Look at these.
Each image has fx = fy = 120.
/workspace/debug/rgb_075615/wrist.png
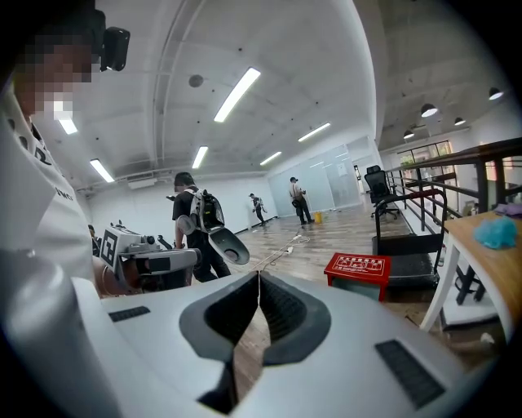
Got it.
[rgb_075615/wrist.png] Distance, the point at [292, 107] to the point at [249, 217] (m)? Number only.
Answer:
4.86
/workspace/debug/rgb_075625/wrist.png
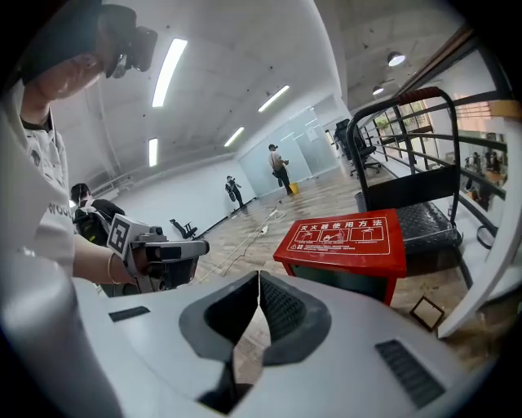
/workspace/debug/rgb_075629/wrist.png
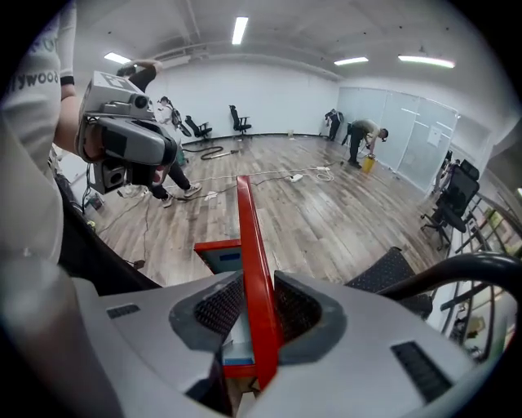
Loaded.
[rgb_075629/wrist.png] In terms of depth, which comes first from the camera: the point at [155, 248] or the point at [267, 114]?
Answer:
point at [155, 248]
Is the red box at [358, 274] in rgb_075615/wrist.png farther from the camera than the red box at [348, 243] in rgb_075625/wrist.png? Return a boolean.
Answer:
True
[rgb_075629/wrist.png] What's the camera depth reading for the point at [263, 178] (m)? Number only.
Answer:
1.72
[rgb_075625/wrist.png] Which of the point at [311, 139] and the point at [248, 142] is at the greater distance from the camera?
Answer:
point at [248, 142]
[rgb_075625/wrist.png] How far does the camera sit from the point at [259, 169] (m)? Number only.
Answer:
5.69
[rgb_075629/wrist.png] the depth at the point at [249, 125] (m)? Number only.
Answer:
3.75
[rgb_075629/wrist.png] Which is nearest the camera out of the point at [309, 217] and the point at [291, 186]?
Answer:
point at [309, 217]
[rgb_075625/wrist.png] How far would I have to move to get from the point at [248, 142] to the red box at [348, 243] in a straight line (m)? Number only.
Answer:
6.12
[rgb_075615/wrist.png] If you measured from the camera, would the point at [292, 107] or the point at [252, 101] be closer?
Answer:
point at [252, 101]
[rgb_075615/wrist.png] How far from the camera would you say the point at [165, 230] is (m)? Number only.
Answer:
3.84
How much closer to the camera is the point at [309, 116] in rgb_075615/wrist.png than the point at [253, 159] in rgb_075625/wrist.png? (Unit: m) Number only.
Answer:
1.87
